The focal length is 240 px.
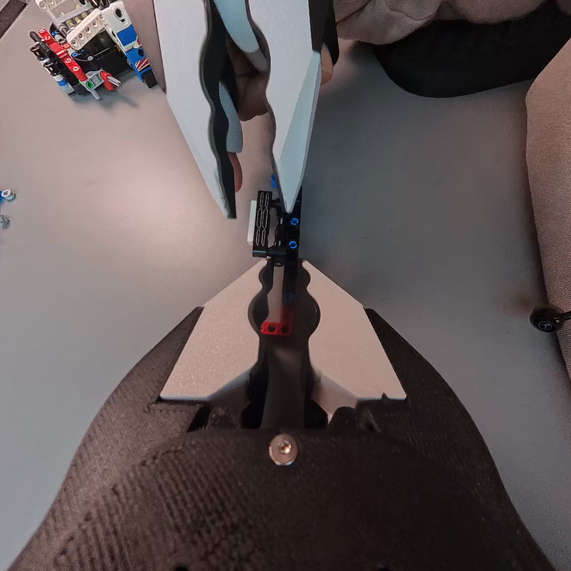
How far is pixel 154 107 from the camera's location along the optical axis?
0.743ft

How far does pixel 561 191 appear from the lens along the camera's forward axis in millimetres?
137

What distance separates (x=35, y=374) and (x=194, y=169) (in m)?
0.18

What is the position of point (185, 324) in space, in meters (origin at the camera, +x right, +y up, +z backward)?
(-0.036, -0.014, -0.087)

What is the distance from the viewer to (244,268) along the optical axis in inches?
6.55

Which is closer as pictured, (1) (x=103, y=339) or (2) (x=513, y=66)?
(1) (x=103, y=339)

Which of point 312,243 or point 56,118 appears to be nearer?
point 312,243

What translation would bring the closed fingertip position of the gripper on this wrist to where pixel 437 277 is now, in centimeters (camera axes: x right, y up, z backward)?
(9.9, -0.9, -0.3)

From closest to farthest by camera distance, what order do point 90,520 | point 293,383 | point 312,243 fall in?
1. point 90,520
2. point 293,383
3. point 312,243

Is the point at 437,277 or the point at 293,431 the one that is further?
the point at 437,277

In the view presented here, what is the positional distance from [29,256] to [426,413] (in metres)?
0.26

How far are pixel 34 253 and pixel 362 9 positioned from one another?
30.8cm

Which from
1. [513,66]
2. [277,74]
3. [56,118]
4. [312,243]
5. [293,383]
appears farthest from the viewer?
[56,118]

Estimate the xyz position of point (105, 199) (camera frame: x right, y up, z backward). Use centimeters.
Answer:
(-14.6, 6.9, -19.3)

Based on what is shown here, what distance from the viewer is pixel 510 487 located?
117 mm

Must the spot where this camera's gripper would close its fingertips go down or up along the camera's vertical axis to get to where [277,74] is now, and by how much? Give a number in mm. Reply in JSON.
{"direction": "up", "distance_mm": 77}

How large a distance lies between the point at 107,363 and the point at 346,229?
7.07 inches

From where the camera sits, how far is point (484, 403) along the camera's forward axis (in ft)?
0.43

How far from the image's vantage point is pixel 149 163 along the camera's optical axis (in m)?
0.20

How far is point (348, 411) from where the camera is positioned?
2.38 inches

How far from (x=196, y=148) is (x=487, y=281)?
0.19 meters

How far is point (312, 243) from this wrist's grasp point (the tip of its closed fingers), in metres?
0.03

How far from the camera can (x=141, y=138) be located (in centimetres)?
21.4

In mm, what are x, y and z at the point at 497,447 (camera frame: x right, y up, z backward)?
(109, -83, -123)

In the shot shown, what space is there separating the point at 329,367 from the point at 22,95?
0.40 meters

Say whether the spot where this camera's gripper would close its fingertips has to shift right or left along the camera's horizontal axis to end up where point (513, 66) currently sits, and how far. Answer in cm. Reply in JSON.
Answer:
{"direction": "right", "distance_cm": 18.6}

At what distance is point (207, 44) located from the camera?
10.7 centimetres
